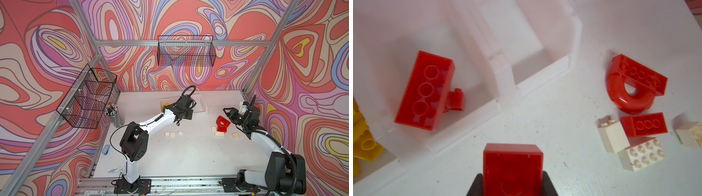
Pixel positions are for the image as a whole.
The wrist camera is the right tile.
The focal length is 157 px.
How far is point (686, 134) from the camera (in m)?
0.271
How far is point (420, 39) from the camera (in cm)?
23.3
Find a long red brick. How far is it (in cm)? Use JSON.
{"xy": [513, 161], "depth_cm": 8.1}
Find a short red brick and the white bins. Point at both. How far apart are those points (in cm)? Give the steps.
Short red brick: pixel (644, 124), depth ≈ 25.4 cm
White bins: pixel (574, 38), depth ≈ 20.9 cm
Offset in the image plane ≈ 17.7 cm
Depth offset = 25.4 - 20.9 = 4.5 cm
Distance = √(offset in the image plane² + depth offset²) = √(17.7² + 4.5²) = 18.3 cm
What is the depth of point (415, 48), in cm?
22.9
